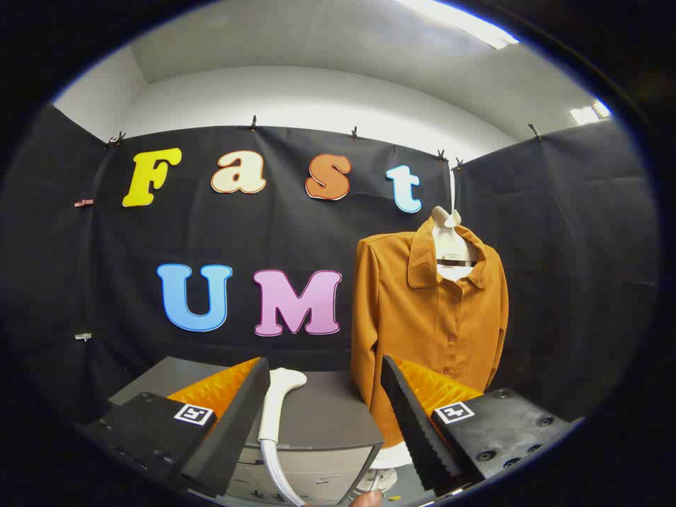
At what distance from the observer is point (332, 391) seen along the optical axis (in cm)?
45.7

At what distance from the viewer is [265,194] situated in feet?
2.97

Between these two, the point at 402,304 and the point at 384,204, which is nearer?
the point at 402,304

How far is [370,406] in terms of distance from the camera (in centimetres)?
38.3

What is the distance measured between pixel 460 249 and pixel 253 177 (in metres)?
0.84

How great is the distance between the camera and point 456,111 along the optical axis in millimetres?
1459

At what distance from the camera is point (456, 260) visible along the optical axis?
0.49 m

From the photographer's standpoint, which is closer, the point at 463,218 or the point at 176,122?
the point at 176,122

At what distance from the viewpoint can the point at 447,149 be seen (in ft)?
4.33

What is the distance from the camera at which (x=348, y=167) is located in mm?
1037

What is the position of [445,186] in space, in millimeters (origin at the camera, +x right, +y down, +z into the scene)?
(659, -471, 1254)

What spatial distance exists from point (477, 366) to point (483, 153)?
1.84m

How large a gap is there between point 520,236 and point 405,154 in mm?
796

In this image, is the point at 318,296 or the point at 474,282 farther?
the point at 318,296

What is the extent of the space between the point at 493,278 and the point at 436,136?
1.33 m

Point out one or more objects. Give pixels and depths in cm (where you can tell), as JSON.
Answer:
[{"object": "grey cabinet", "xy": [323, 422], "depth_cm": 33.1}, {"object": "orange shirt", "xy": [427, 330], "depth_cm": 44.0}, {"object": "pale hanger", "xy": [450, 243]}]

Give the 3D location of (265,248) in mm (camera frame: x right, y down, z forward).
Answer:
(-287, -23, 888)

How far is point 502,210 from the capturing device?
922mm
